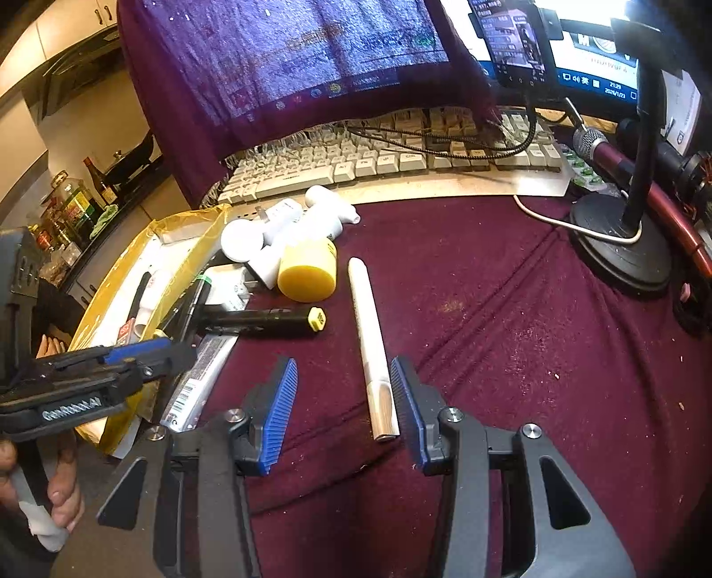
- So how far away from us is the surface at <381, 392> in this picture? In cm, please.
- It's roughly 12.7 cm from the lens.
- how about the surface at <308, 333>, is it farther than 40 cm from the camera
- No.
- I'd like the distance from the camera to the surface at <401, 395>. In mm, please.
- About 97 mm.
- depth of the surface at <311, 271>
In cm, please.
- Roughly 17.3 cm.
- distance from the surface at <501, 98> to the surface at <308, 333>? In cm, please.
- My estimate is 26.2 cm.
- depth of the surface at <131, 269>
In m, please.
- The depth is 0.315 m.
